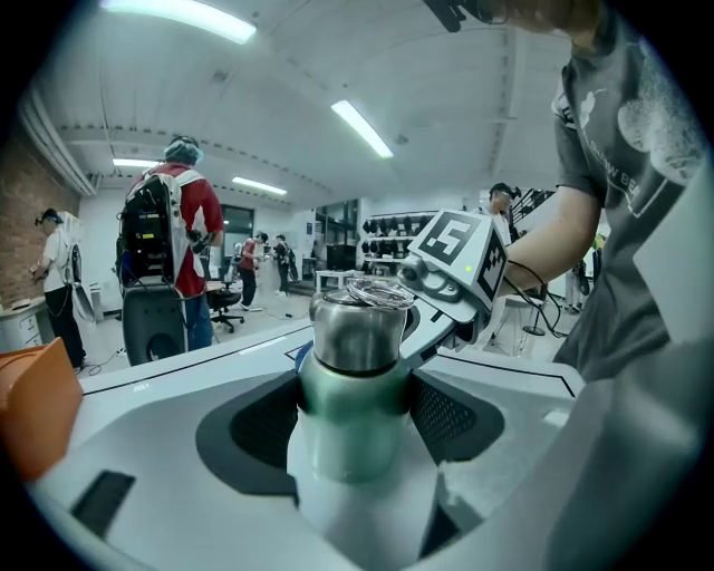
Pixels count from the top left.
What's the depth to the spot at (348, 435)? Tell me briefly.
It's 7 centimetres away.

Work out how far the spot at (307, 139) is from the camera's viewpoint. Tell me briefly.
About 214 centimetres from the camera.

camera to the spot at (383, 369) distance pls
Tell me briefly.
The spot at (383, 369) sits about 7 centimetres away.

Which lies at a shorter distance from the camera: the spot at (337, 186) or the spot at (316, 134)? Tell me briefly.
Should be the spot at (316, 134).

